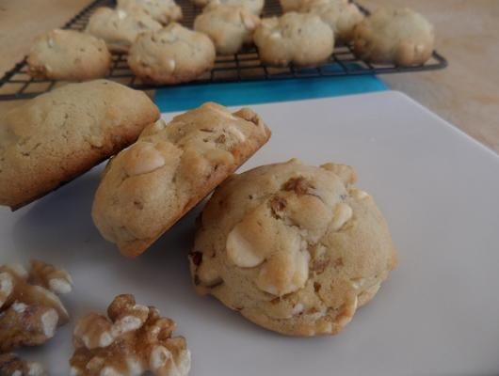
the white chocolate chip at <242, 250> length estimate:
12 millimeters
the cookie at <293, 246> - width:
58 millimeters
